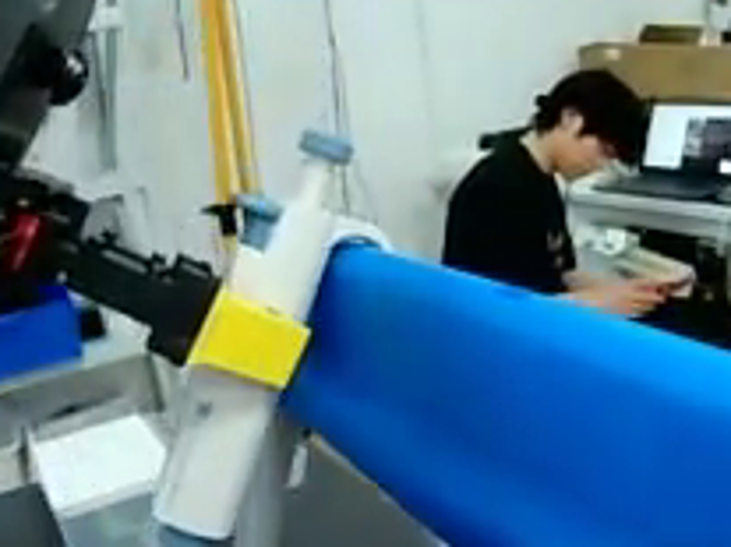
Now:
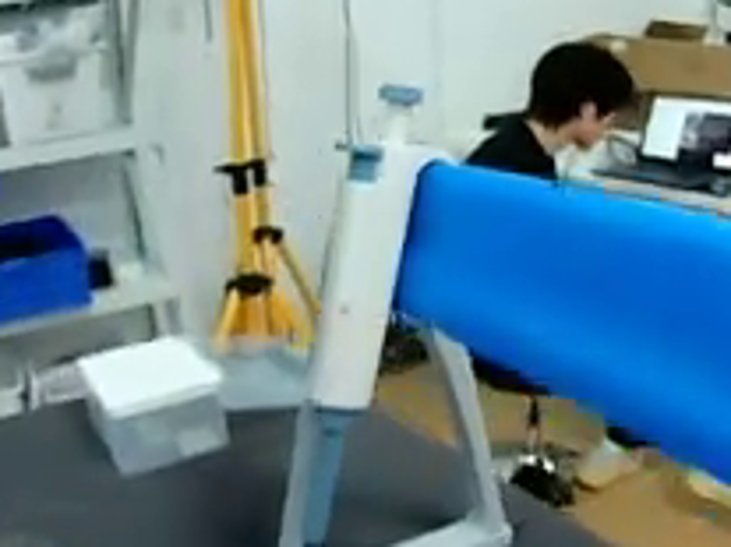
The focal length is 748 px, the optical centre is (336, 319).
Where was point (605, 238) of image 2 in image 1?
[573, 395]
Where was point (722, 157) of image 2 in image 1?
[727, 163]
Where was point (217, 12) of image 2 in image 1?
[193, 46]
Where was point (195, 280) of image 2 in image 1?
hidden
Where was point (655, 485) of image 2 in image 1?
hidden
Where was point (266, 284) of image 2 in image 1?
hidden
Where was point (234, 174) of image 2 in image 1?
[222, 215]
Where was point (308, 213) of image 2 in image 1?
hidden
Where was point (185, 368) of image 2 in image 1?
[140, 458]
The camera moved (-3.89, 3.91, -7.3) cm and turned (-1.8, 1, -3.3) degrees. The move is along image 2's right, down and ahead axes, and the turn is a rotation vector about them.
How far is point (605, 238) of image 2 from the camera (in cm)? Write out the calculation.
Match in image 1: (573, 395)
Lens distortion: too large to triangulate
Depth by eye ≈ 22.3 cm
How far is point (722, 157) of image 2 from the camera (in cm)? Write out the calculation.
Match in image 1: (727, 163)
Lens distortion: too large to triangulate
Depth by eye ≈ 185.6 cm
